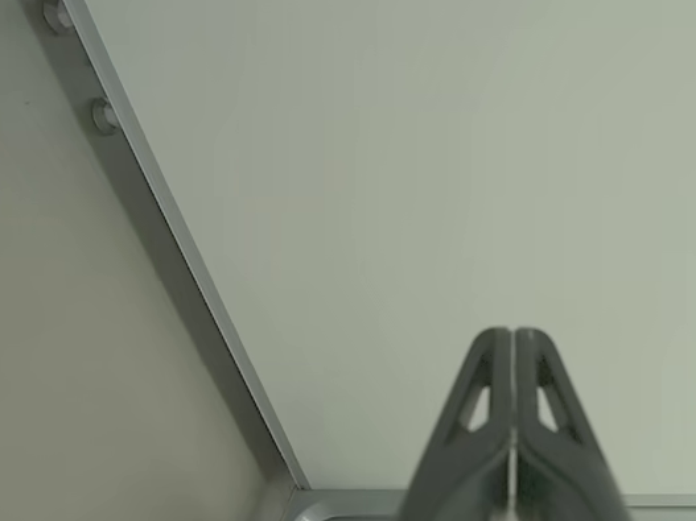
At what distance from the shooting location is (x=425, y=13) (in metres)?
0.534

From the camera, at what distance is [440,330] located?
70.5cm

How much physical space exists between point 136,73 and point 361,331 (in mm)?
332

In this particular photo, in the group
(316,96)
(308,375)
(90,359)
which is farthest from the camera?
(308,375)

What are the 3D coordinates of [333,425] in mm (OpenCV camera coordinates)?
(-17, 212, 839)

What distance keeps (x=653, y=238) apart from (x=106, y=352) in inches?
22.12

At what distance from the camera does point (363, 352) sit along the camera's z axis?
0.757m

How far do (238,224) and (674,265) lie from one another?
0.442 m

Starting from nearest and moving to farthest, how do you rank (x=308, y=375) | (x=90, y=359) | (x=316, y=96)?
(x=316, y=96)
(x=90, y=359)
(x=308, y=375)

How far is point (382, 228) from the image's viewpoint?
657 mm

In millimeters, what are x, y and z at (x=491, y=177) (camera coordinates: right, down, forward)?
(133, -78, 592)

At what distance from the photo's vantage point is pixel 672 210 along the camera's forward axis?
0.550 metres

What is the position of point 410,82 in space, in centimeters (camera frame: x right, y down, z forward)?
(5.5, -15.3, 57.0)

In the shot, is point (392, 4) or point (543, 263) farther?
point (543, 263)

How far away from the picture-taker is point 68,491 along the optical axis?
0.658m

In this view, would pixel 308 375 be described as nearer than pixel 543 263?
No

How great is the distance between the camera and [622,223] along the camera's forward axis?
572 millimetres

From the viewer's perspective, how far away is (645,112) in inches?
20.26

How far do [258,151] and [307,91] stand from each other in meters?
0.082

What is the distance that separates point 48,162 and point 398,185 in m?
0.326

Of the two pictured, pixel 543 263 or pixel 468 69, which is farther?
pixel 543 263

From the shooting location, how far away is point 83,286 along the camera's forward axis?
2.300ft

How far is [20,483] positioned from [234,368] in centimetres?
34.3
